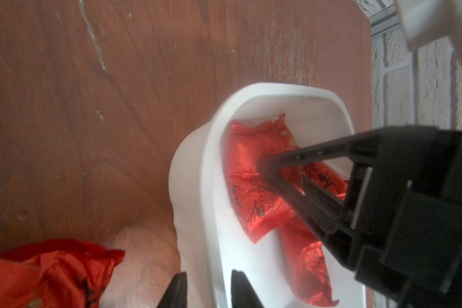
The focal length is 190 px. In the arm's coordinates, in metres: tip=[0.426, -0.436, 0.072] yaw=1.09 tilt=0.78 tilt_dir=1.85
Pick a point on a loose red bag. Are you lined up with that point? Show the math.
Loose red bag: at (34, 283)
Spot straight below the gripper: (169, 248)
Offset right in the picture ≈ -0.070 m
Offset up in the picture ≈ 0.007 m, after correcting for the viewing angle (in raw pixels, the point is below the landing spot)
Picture right, in the arm's axes = (cos(yaw), sin(yaw)) = (cos(1.09), sin(1.09)) = (0.462, 0.887)
Picture up, in the arm's axes = (-sin(yaw), cos(yaw)) = (-0.887, 0.462)
Move = offset right · picture right + offset up · picture up = -0.070 · (0.462, 0.887) + 0.007 · (-0.887, 0.462) = (-0.039, -0.059) m
New position = tip + move = (0.426, -0.436) + (-0.039, -0.059) = (0.387, -0.495) m
Distance to move = √((-0.039)² + (-0.059)²) = 0.071 m
Lined up (within 0.02 m)? 0.071 ≥ 0.02, so no
